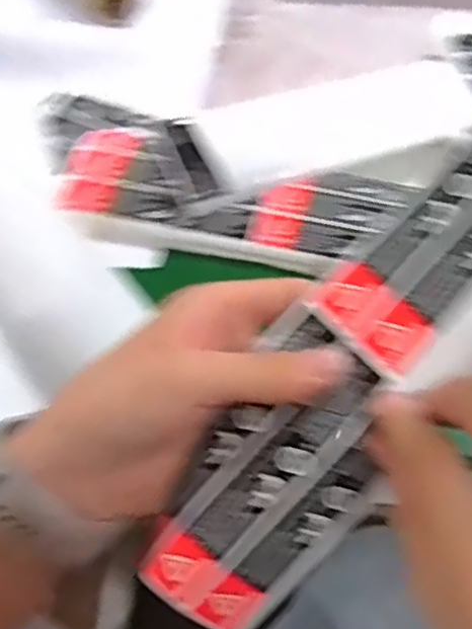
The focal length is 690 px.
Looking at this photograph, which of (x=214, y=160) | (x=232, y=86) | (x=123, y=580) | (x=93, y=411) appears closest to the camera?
(x=93, y=411)

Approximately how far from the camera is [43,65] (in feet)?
1.917

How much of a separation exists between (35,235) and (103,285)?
0.053 m

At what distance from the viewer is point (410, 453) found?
0.755 feet

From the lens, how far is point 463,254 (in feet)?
0.818

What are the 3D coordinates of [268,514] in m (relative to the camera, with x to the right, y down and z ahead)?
(0.014, 0.077, 0.262)

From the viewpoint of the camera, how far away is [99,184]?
47.4 cm

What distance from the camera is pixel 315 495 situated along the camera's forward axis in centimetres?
25.9

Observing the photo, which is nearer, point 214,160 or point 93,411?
point 93,411

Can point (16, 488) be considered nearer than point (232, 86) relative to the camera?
Yes

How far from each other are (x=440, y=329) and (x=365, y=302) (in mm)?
31

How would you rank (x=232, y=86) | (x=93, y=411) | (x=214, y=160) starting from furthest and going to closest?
(x=232, y=86), (x=214, y=160), (x=93, y=411)

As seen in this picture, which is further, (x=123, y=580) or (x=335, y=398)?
(x=123, y=580)

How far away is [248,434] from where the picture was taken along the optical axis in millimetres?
269

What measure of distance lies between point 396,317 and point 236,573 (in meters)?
0.118

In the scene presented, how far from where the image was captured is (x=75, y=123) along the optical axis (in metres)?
0.527

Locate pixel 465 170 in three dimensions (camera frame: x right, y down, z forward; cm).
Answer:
(9.0, -5.6, 26.0)

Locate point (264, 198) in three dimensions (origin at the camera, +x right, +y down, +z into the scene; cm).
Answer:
(2.2, -7.2, 44.3)

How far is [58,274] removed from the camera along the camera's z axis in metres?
0.447

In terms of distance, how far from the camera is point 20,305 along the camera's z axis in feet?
1.405

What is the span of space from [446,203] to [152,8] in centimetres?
45.2

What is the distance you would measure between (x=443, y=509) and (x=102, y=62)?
0.500 meters

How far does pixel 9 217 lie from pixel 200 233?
4.56 inches
